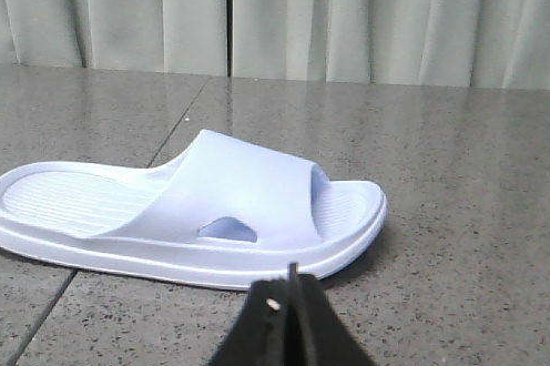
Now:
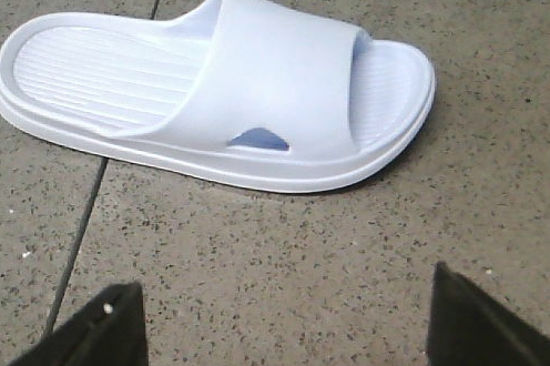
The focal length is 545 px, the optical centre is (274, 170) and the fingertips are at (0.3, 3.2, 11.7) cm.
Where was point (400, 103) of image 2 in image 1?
[358, 215]
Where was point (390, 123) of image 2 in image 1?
[351, 226]
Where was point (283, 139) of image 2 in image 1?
[251, 227]
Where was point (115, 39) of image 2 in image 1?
[101, 182]
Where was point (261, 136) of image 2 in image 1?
[229, 229]
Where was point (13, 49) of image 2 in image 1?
[6, 182]
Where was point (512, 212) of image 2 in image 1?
[480, 305]
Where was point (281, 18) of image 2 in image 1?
[249, 148]
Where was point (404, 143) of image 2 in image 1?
[365, 240]
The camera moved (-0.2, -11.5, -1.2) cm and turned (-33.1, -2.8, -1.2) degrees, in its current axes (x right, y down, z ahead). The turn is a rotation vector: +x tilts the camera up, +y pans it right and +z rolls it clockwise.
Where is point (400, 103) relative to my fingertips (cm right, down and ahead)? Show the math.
In image 1: (358, 215)
Lens distortion: small
Without the rotation = (358, 215) rotated by (33.1, 2.8, 1.2) degrees = (402, -123)
Shift in y = -123 − 103 = -226 px
Pixels from centre = -123 − 170 = -293 px
Depth = (focal length × move down − pixels from centre × move ahead) ÷ shift = (545 × (-11.5) − (-293) × (-1.2)) ÷ (-226) = (-6267.5 − 351.6) ÷ (-226) = -6619.1 ÷ (-226) = 29.3 cm
Right of the camera = (x − centre x) × depth ÷ focal length = (400 − 274) × 29.3 ÷ 545 = 6.8 cm
Down from the camera = (y − centre y) × depth ÷ focal length = (103 − 170) × 29.3 ÷ 545 = -3.6 cm
Offset = (right, down, depth) − fingertips = (6.8, -3.6, 29.3) − (0.3, 3.2, 11.7) = (6.5, -6.8, 17.6) cm
Would the fingertips close on that exact spot? no
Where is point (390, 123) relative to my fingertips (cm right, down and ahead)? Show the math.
In image 1: (351, 226)
Lens distortion: small
Without the rotation = (351, 226) rotated by (33.1, 2.8, 1.2) degrees = (392, -109)
Shift in y = -109 − 123 = -232 px
Pixels from centre = -109 − 170 = -279 px
Depth = (focal length × move down − pixels from centre × move ahead) ÷ shift = (545 × (-11.5) − (-279) × (-1.2)) ÷ (-232) = (-6267.5 − 334.8) ÷ (-232) = -6602.3 ÷ (-232) = 28.5 cm
Right of the camera = (x − centre x) × depth ÷ focal length = (390 − 274) × 28.5 ÷ 545 = 6.1 cm
Down from the camera = (y − centre y) × depth ÷ focal length = (123 − 170) × 28.5 ÷ 545 = -2.5 cm
Offset = (right, down, depth) − fingertips = (6.1, -2.5, 28.5) − (0.3, 3.2, 11.7) = (5.8, -5.7, 16.8) cm
Would the fingertips close on that exact spot? no
